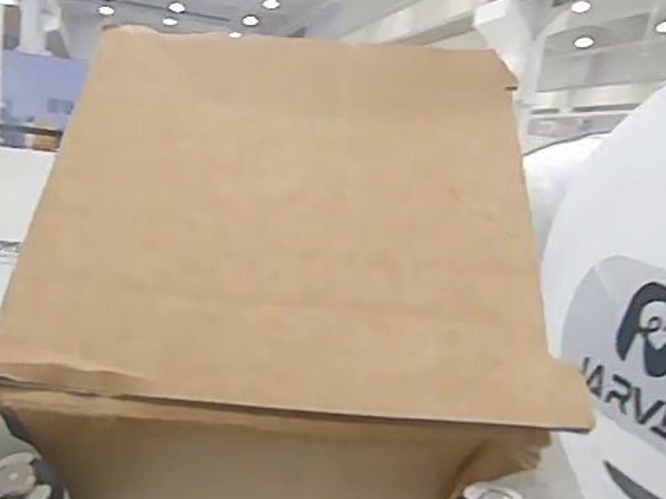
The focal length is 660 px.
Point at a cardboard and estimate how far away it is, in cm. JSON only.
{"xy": [268, 328], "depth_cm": 9.3}
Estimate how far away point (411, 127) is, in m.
0.12
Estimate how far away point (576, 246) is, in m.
0.29
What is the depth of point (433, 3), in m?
6.41
